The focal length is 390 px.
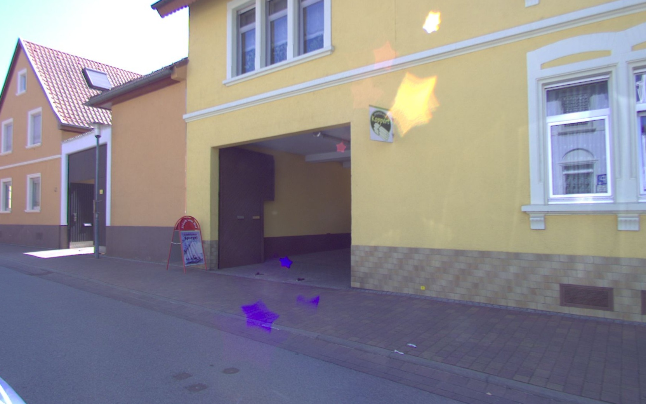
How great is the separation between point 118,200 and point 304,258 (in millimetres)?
6739

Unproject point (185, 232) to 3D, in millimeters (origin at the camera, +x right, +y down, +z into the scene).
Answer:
(-3560, 764, 9889)

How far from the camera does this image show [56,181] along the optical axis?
16819 mm

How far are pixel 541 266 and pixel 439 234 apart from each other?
158 cm

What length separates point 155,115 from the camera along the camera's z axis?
11.9 meters

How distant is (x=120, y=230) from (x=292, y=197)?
589 centimetres

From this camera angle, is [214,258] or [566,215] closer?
[566,215]

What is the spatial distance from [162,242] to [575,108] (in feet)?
34.4

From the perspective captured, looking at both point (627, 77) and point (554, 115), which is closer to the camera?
point (627, 77)

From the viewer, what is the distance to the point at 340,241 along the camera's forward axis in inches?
628

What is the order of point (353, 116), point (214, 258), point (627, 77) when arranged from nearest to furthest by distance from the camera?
point (627, 77), point (353, 116), point (214, 258)

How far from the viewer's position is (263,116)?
9204 millimetres

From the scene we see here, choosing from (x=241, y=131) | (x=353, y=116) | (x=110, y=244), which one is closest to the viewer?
(x=353, y=116)

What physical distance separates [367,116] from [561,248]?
3.95 m

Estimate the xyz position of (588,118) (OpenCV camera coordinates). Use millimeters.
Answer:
(4051, -1238, 6058)

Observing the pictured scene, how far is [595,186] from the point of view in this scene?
18.8 ft

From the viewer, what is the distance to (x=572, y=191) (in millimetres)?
5857

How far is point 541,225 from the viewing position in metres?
5.89

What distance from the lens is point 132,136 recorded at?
12619 millimetres

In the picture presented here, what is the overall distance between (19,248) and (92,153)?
6.34 m

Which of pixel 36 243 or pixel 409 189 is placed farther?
pixel 36 243

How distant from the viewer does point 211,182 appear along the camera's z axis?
1031 centimetres

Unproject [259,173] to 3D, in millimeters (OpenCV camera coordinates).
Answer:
(-1972, -850, 12029)
